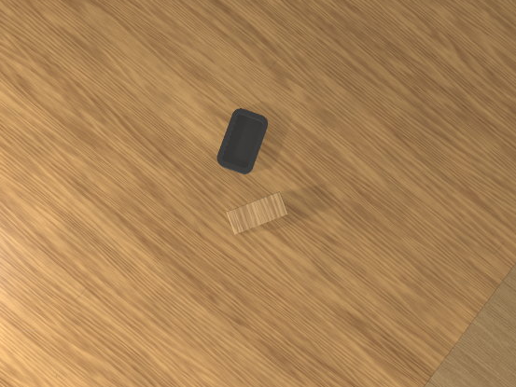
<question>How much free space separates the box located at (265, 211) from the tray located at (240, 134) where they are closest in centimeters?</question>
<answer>~3.8 cm</answer>
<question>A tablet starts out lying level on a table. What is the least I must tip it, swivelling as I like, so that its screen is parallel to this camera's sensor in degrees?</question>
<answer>~4°</answer>
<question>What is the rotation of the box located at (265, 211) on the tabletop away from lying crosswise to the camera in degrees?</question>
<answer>~21°</answer>
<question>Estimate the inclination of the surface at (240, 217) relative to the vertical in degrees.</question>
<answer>~90°</answer>
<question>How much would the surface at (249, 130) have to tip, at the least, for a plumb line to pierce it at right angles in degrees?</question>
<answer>~0°</answer>
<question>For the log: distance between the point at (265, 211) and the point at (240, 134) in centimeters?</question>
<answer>~10.9 cm</answer>
